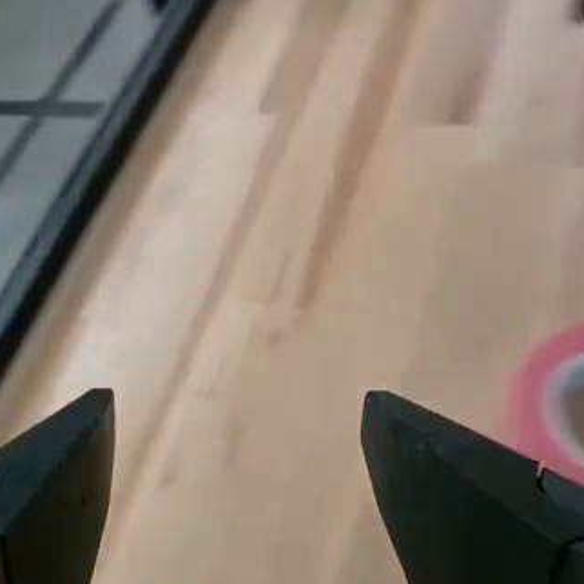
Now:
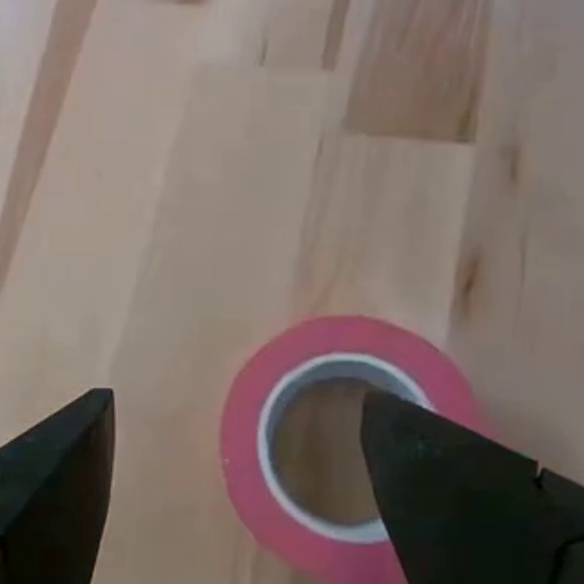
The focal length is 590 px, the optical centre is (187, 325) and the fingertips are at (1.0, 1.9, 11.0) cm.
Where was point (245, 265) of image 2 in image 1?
[514, 297]
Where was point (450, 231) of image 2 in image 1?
out of view
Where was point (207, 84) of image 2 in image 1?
[477, 179]
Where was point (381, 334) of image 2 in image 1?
out of view
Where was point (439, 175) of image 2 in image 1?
out of view
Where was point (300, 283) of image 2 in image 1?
[562, 312]
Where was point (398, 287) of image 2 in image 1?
out of view
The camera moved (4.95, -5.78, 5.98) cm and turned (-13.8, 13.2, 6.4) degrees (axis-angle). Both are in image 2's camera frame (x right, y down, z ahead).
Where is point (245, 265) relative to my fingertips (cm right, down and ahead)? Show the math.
In image 1: (514, 297)
Lens distortion: small
With the camera's turn undone = (514, 297) rotated by (13.8, -13.2, -6.4) degrees = (352, 131)
Shift in y = 131 - 265 = -134 px
Pixels from centre = 131 - 325 = -194 px
Depth = (focal length * move down - pixels from centre * move ahead) / shift = (590 * (-5.78) - (-194) * 5.98) / (-134) = (-3410.2 - (-1160.12)) / (-134) = -2250.08 / (-134) = 16.8 cm
Right of the camera = (x - centre x) * depth / focal length = (245 - 187) * 16.8 / 590 = 1.7 cm
Down from the camera = (y - centre y) * depth / focal length = (265 - 325) * 16.8 / 590 = -1.7 cm
From the fingertips = (right, down, depth) - fingertips = (1.7, -1.7, 16.8) - (1.0, 1.9, 11.0) = (0.7, -3.6, 5.8) cm
Between the fingers? no
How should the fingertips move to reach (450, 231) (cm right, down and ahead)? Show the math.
In image 1: out of view, so can't triangulate
Estimated depth ~ 16.6 cm
Right of the camera = (x - centre x) * depth / focal length = (450 - 187) * 16.6 / 590 = 7.4 cm
Down from the camera = (y - centre y) * depth / focal length = (231 - 325) * 16.6 / 590 = -2.6 cm
From the fingertips = (right, down, depth) - fingertips = (7.4, -2.6, 16.6) - (1.0, 1.9, 11.0) = (6.4, -4.5, 5.6) cm
Between the fingers? no
